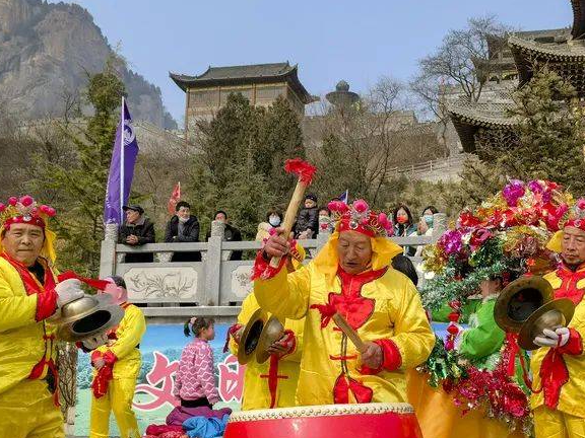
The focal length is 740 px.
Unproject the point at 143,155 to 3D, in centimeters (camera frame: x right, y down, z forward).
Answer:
(-740, -318, 3790)

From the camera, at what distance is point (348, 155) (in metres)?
30.2

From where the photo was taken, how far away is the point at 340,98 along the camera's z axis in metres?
50.6

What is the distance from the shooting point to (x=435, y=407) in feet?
16.4

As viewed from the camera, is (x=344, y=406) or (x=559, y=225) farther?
(x=559, y=225)

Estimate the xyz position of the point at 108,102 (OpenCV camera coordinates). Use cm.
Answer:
(-423, -268, 1754)

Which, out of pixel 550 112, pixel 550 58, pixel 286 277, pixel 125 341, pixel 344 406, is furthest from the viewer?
pixel 550 58

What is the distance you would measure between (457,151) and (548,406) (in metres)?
39.3

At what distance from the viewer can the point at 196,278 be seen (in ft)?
36.5

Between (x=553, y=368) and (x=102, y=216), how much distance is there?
14361mm

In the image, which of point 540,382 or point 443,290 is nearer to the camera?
point 540,382

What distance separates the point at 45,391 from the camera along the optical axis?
4.05 m

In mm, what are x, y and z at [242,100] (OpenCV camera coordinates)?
(-1893, -4535, 28668)

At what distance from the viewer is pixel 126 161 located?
1233cm

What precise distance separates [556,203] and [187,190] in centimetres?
2207

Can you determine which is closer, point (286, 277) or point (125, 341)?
point (286, 277)

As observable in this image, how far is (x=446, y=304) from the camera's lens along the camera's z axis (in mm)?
5174

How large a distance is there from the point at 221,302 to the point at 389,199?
2126 centimetres

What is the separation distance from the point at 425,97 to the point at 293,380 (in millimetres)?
40101

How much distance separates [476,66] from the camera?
40.1 m

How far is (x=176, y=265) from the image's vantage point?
443 inches

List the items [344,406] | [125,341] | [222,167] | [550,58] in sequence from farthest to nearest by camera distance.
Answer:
1. [222,167]
2. [550,58]
3. [125,341]
4. [344,406]

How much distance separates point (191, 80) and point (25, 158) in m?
13.7
